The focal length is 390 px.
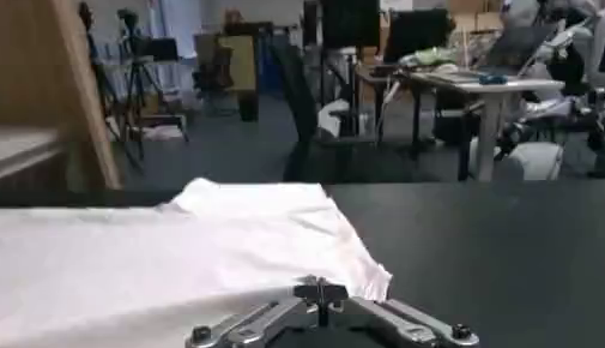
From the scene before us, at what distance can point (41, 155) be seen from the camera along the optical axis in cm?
102.9

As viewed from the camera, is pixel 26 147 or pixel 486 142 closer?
pixel 26 147

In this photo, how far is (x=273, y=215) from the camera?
0.454 metres

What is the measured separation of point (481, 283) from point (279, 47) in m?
1.417

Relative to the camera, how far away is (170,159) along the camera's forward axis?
3.844m

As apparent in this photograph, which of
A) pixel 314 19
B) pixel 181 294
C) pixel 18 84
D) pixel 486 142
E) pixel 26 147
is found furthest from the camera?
pixel 314 19

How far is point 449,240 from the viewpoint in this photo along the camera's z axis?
39.3 centimetres

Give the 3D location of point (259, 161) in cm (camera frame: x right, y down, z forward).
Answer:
(-40.2, -11.3, 364.3)

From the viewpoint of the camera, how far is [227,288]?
1.036ft

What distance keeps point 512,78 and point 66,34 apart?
1.531m

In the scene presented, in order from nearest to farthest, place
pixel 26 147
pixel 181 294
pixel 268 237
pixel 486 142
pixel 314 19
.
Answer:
pixel 181 294 → pixel 268 237 → pixel 26 147 → pixel 486 142 → pixel 314 19

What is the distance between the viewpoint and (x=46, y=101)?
1.364 meters

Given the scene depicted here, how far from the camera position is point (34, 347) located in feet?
0.865

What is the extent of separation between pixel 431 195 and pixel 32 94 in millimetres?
1429

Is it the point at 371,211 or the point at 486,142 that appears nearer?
the point at 371,211

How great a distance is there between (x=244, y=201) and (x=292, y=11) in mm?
6761

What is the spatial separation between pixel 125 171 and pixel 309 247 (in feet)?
11.485

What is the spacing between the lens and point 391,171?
1635 mm

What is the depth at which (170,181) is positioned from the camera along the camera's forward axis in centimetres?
319.6

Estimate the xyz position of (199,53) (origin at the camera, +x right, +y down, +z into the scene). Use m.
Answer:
(-1.726, -2.004, 6.607)

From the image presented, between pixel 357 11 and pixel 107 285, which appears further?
pixel 357 11

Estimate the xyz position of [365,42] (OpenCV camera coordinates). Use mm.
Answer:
(353, -727, 2210)

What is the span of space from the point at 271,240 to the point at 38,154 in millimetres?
906
